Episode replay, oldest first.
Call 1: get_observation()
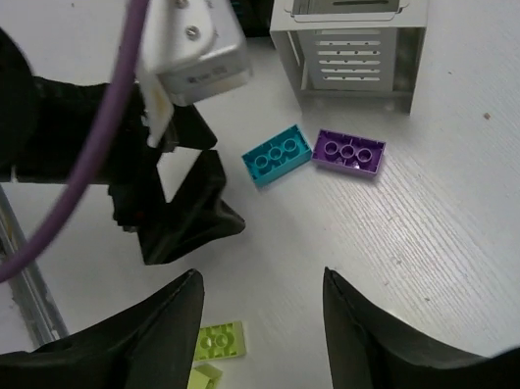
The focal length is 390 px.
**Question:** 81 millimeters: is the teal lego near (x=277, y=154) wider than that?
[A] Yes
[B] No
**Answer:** [B]

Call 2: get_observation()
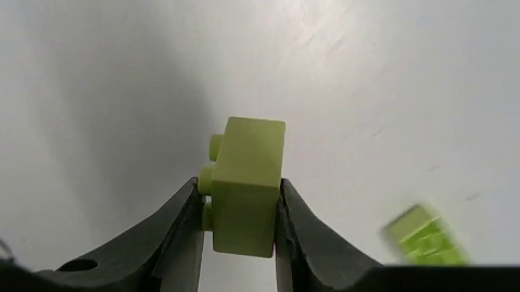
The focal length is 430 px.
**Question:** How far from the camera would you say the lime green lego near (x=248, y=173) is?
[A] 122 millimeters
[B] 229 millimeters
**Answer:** [A]

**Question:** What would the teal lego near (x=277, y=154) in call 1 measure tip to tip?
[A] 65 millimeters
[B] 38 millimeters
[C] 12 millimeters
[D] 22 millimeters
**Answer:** [A]

